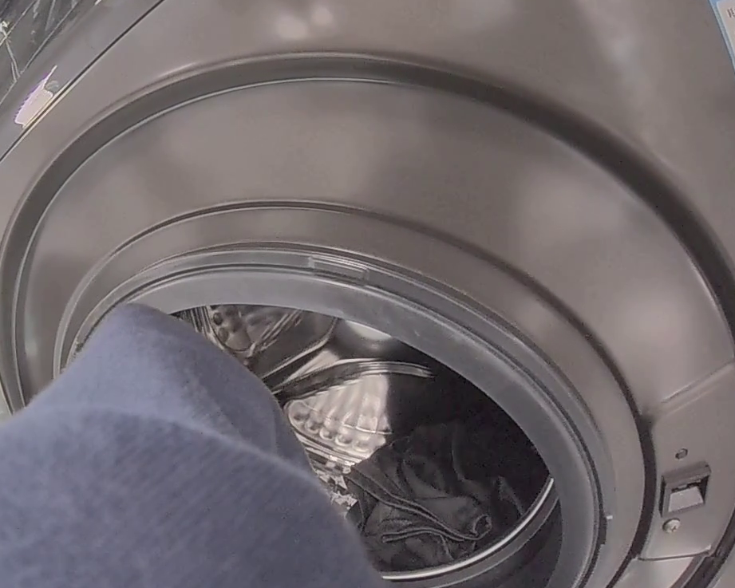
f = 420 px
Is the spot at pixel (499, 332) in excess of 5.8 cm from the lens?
yes
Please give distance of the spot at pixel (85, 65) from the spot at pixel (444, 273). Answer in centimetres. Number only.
15.8
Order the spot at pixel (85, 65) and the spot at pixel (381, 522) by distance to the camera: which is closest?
spot at pixel (85, 65)
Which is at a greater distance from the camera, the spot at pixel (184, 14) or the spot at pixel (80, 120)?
spot at pixel (80, 120)
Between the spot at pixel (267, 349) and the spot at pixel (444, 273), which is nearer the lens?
spot at pixel (444, 273)
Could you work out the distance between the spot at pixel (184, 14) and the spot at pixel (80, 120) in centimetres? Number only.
6.6
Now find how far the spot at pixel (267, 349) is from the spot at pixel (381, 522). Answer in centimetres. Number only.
25.7
